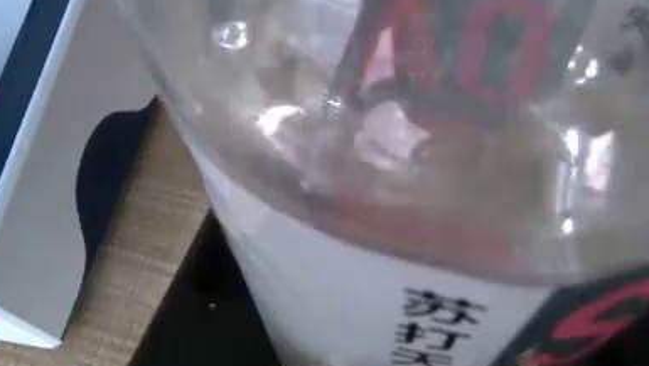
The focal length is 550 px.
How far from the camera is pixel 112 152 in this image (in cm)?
18.1

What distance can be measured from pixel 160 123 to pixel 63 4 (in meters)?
0.067

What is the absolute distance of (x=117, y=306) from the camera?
181 mm

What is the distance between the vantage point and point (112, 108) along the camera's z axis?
6.87 inches

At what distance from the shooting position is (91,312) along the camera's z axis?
0.181 m

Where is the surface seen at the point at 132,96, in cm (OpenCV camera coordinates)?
(-6.5, -3.0, 18.6)

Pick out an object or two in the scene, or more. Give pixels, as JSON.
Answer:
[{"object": "bottle", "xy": [491, 105]}]

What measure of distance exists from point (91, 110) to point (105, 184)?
2.8 centimetres

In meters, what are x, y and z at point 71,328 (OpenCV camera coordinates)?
(-0.080, 0.046, 0.179)

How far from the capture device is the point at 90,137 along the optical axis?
0.545 ft

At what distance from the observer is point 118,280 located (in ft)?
0.606

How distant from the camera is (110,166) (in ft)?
0.595

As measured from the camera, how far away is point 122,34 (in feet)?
0.563

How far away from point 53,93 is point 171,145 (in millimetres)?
64
